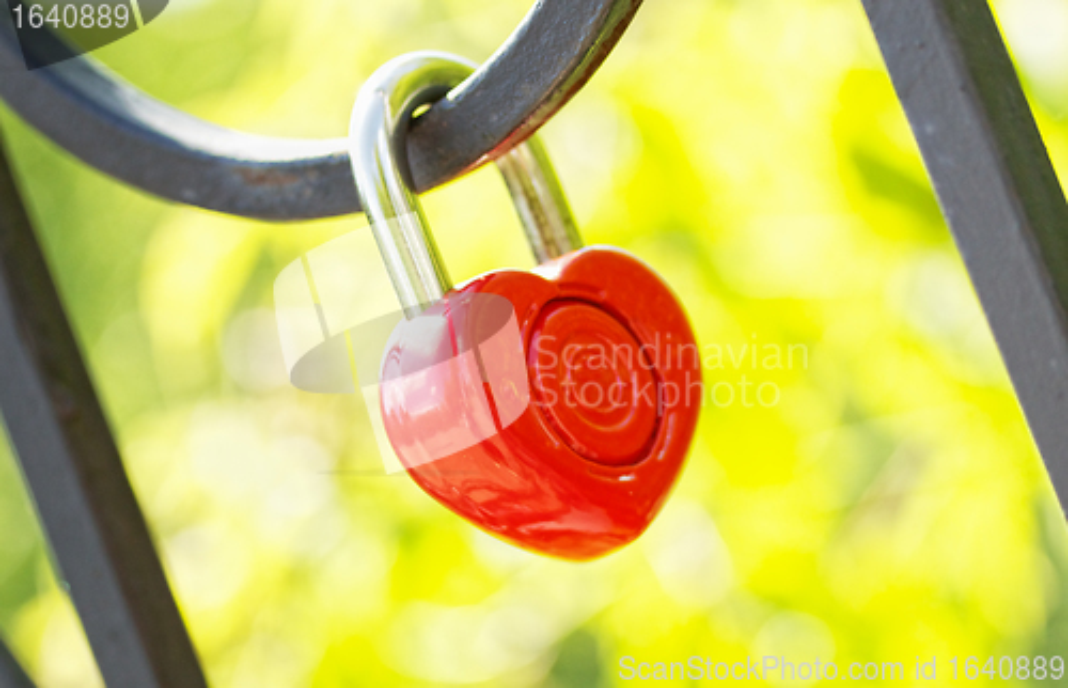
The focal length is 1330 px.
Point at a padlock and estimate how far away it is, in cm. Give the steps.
Location: (522, 353)
Edge pixels: (377, 71), (624, 541)
Size in the image = √((624 − 377)² + (541 − 71)²) = 531 px
Actual size ≈ 6.4 cm
Distance from the camera = focal length × actual size / size in the image = 1330 × 6.4 / 531 = 16.0 cm
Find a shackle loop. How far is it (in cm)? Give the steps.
Location: (400, 197)
Edge pixels: (362, 88), (539, 261)
Size in the image = √((539 − 362)² + (261 − 88)²) = 248 px
Actual size ≈ 3.0 cm
Distance from the camera = focal length × actual size / size in the image = 1330 × 3.0 / 248 = 16.1 cm
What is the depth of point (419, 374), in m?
0.152
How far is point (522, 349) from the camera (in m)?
0.157
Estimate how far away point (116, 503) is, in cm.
17.4
